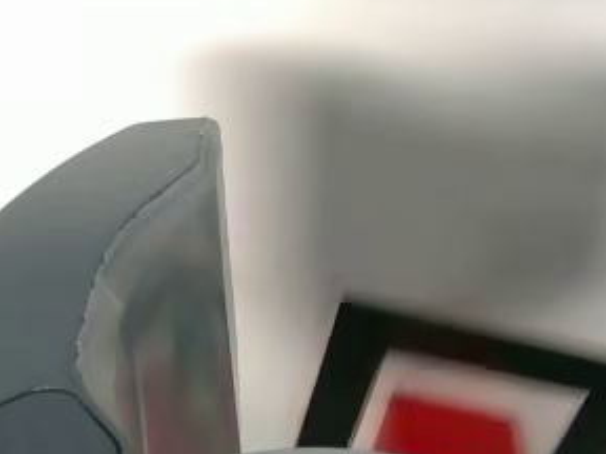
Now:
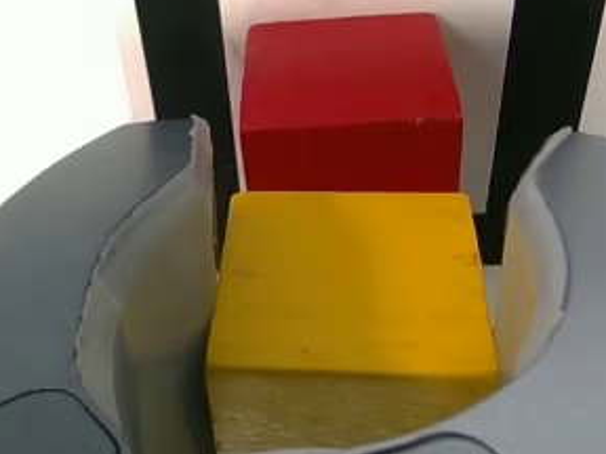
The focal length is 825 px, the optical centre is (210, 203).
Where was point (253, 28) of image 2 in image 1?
[395, 392]
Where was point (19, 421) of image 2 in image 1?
on the gripper
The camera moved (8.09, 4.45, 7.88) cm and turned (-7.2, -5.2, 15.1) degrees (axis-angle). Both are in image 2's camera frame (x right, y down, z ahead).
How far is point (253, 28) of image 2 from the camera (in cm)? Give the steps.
Match in image 1: (395, 392)
Lens distortion: small
Without the rotation = (395, 392) rotated by (7.2, 5.2, -15.1) degrees = (501, 225)
Parallax in x = 501 - 253 = 248 px
Pixels from centre = 501 - 210 = 291 px
Depth = (focal length * move right - pixels from centre * move ahead) / parallax = (825 * 8.09 - 291 * 7.88) / 248 = (6674.25 - 2293.08) / 248 = 4381.17 / 248 = 17.7 cm
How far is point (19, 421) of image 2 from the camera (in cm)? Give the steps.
Match in image 1: it moves with the camera, so can't triangulate
Depth: about 7.2 cm
